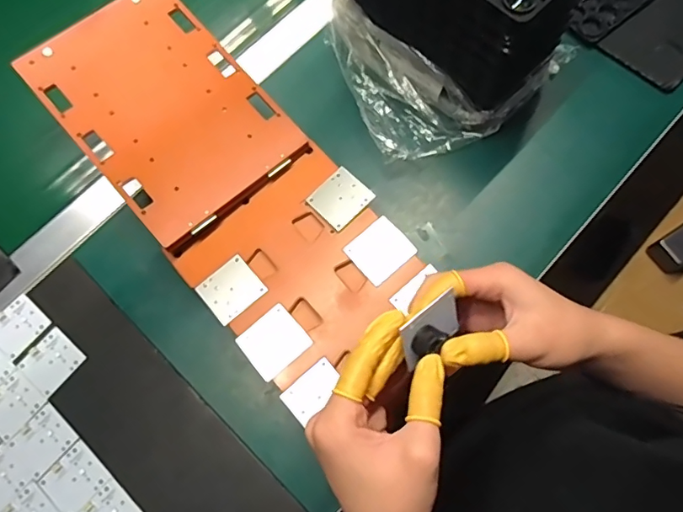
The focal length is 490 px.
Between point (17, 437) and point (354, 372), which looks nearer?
point (354, 372)

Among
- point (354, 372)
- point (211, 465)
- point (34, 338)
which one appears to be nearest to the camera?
point (354, 372)

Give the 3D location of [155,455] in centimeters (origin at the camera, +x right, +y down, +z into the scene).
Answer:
(-15.7, 16.8, 41.8)

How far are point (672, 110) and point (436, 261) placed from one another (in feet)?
0.948

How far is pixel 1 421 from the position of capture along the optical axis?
436 millimetres

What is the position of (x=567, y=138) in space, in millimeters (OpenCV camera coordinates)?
(224, -116, 476)

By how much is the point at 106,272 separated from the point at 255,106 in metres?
0.214

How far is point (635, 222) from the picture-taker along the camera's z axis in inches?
31.42

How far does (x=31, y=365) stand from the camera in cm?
44.9

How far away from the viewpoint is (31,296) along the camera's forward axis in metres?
0.466

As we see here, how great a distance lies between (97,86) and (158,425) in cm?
30.9

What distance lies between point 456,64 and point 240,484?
1.345ft

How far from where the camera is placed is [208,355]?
44.6 centimetres

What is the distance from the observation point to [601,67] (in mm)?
501

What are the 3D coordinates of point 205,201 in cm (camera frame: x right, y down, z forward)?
(-11.8, -4.7, 43.0)

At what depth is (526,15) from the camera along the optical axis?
342 millimetres

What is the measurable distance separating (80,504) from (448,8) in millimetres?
504

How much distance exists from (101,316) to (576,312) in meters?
0.405

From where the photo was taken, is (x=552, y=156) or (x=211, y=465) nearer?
(x=211, y=465)

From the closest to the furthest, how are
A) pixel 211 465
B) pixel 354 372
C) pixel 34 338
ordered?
pixel 354 372
pixel 211 465
pixel 34 338

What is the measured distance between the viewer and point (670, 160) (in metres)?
0.809

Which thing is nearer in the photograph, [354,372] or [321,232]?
[354,372]

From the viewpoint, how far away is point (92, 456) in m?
0.422
